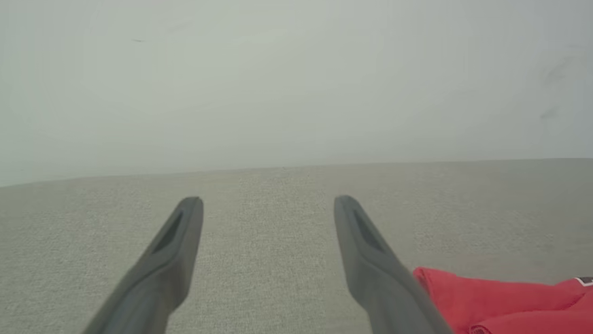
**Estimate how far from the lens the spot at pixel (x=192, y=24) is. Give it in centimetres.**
The estimated depth of the spot at pixel (x=192, y=24) from the camera is 56.6 centimetres.

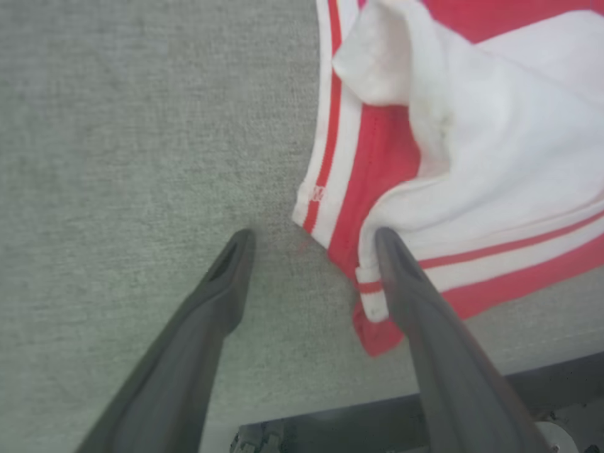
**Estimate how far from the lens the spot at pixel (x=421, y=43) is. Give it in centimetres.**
The estimated depth of the spot at pixel (x=421, y=43) from the camera is 7.9 centimetres.

